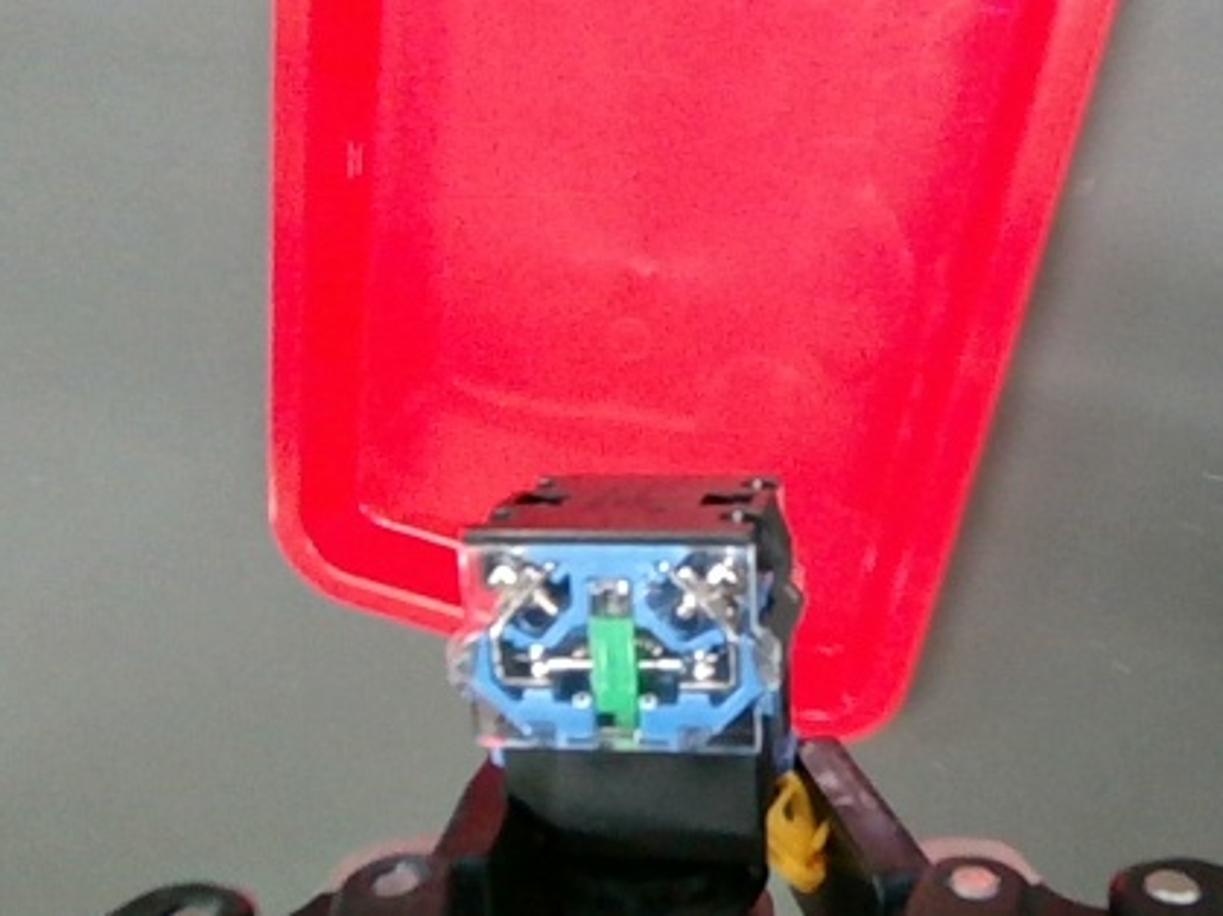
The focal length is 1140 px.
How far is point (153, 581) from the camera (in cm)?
52.4
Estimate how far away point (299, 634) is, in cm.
51.6
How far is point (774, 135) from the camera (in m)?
0.385
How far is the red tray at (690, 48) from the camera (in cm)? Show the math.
Physical span ≈ 26.5 cm
Edge pixels: (275, 99), (1026, 296)
Span in the image = √((1026 − 275)² + (296 − 99)²) = 776 px
Depth = focal length × physical span / span in the image = 1140 × 26.5 / 776 = 38.9 cm
